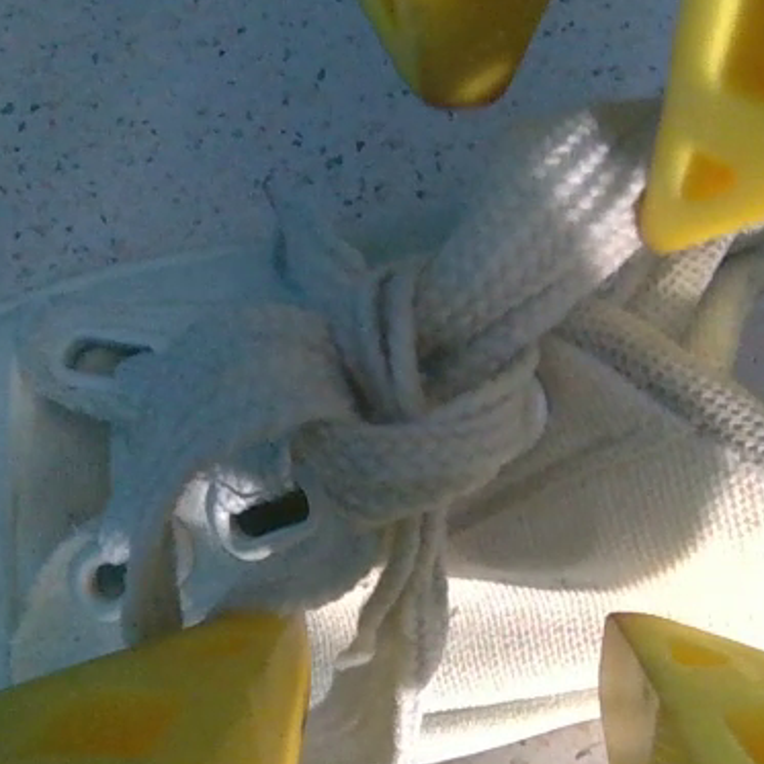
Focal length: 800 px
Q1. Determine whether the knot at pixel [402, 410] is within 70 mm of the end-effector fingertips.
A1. Yep

